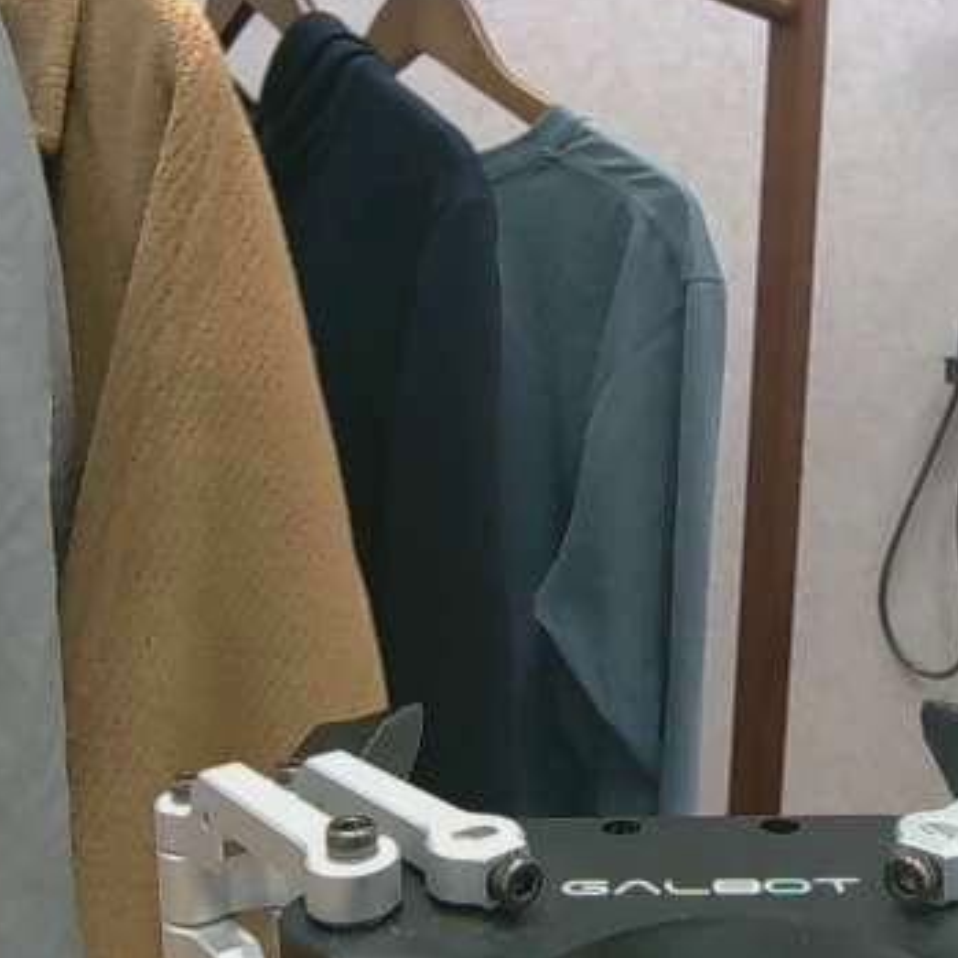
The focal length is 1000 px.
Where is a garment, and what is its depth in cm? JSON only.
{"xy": [215, 618], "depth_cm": 39.3}
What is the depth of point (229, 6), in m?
0.631
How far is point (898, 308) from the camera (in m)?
1.541
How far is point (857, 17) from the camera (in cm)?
153.5
